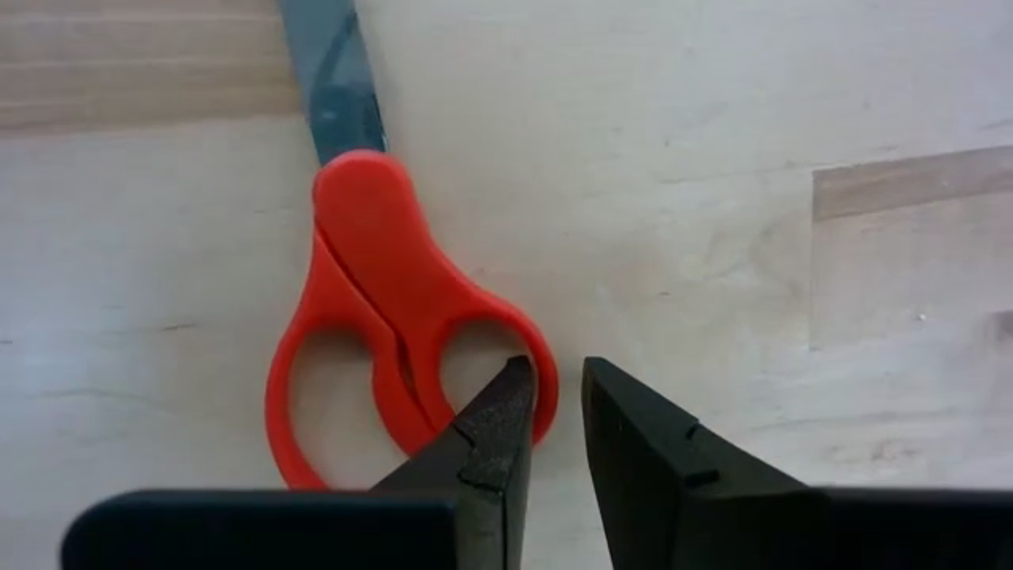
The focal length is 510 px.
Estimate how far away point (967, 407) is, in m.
0.136
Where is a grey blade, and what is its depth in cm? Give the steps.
Pixel: (325, 108)
Endpoints: (300, 82), (368, 67)
Size in the image = √((368 - 300)² + (82 - 67)²) = 70 px
Actual size ≈ 1.1 cm
Depth = focal length · actual size / size in the image = 510 · 1.1 / 70 = 8.0 cm
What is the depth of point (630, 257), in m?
0.105
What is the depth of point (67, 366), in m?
0.087
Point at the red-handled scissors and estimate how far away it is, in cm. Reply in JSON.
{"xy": [388, 290], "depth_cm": 9.0}
